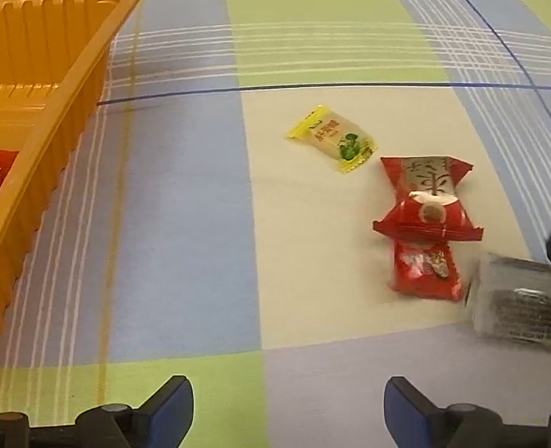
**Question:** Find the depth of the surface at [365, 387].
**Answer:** About 19.3 cm.

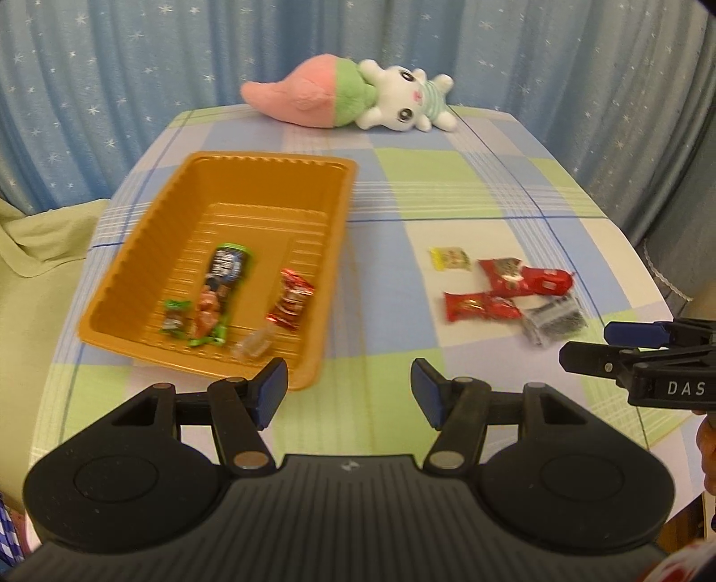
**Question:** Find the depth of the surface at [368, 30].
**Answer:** About 54.5 cm.

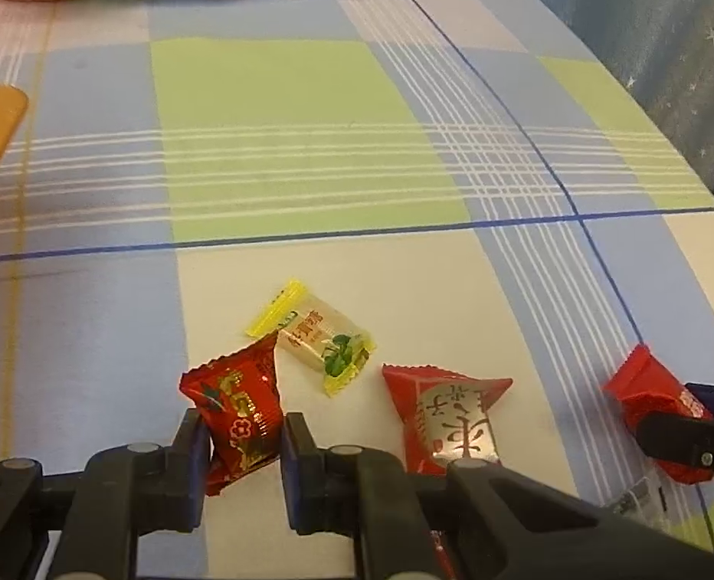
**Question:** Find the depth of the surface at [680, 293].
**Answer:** About 29.7 cm.

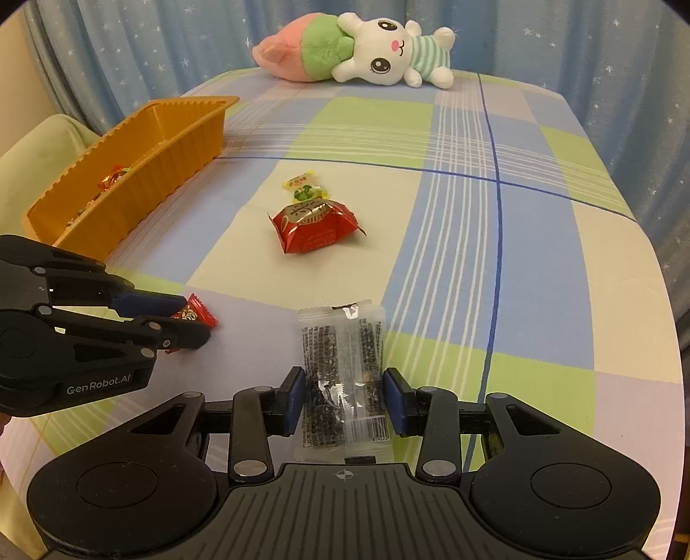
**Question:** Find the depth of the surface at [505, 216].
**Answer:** About 23.6 cm.

